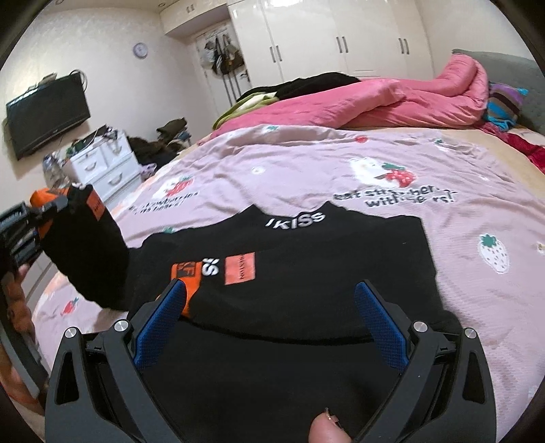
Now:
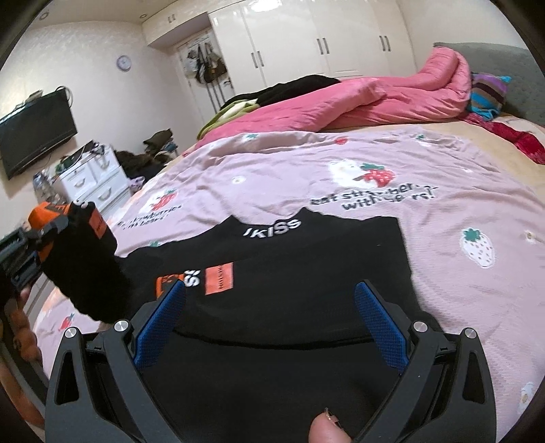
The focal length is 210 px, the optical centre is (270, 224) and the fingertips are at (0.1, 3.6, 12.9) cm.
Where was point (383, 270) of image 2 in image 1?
[408, 268]
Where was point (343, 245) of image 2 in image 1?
[369, 241]
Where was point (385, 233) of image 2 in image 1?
[409, 233]
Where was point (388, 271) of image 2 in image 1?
[414, 269]
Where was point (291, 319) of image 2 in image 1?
[317, 312]
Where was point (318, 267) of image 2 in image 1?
[344, 261]
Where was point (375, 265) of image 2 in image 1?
[400, 263]
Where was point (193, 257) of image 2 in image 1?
[211, 245]
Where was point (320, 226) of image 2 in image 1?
[344, 221]
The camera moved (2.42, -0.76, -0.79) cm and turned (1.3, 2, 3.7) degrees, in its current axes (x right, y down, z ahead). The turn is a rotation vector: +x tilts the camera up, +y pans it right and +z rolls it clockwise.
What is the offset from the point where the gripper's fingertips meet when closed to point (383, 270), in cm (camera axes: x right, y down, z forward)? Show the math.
Match in image 1: (408, 268)
Lens distortion: too large to triangulate
Depth by eye ≈ 20.3 cm
Right of the camera ≈ 12.4 cm
Down from the camera ≈ 5.1 cm
From the fingertips = (right, down, depth) - fingertips = (12.4, 5.1, 20.3) - (0.1, 3.6, 12.9) = (12.3, 1.5, 7.4) cm
Is that point where the fingertips would close? no
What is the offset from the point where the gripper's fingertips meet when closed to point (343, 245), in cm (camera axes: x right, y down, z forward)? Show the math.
Match in image 1: (369, 241)
Lens distortion: too large to triangulate
Depth by eye ≈ 25.7 cm
Right of the camera ≈ 9.4 cm
Down from the camera ≈ 2.7 cm
From the fingertips = (right, down, depth) - fingertips = (9.4, 2.7, 25.7) - (0.1, 3.6, 12.9) = (9.3, -0.9, 12.8) cm
Is that point where the fingertips would close? no
